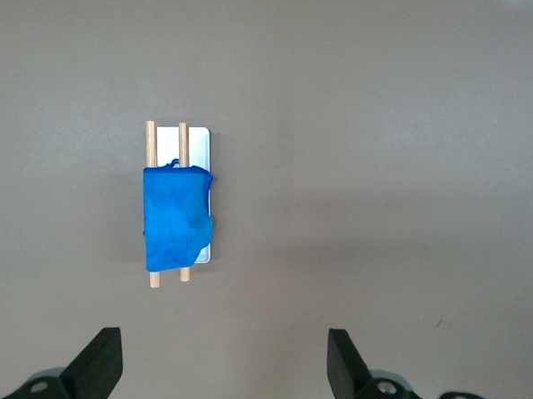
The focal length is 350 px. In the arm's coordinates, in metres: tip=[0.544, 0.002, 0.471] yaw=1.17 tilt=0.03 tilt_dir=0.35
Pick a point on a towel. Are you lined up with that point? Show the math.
Towel: at (174, 218)
Going straight down, the gripper lands at: (235, 222)
Gap right in the image ≈ -0.086 m
Gap up in the image ≈ 0.022 m
Image right, in the arm's axes = (cos(yaw), sin(yaw)) = (cos(1.17), sin(1.17)) = (0.390, 0.921)
Image up, in the arm's axes = (-sin(yaw), cos(yaw)) = (-0.921, 0.390)
Move = gap right × image right + gap up × image up = -0.086 × (0.390, 0.921) + 0.022 × (-0.921, 0.390) = (-0.054, -0.071) m
Goal = tip + move = (0.544, 0.002) + (-0.054, -0.071) = (0.490, -0.069) m
Distance to move = √((-0.054)² + (-0.071)²) = 0.089 m
Lined up (within 0.02 m)? 0.089 ≥ 0.02, so no
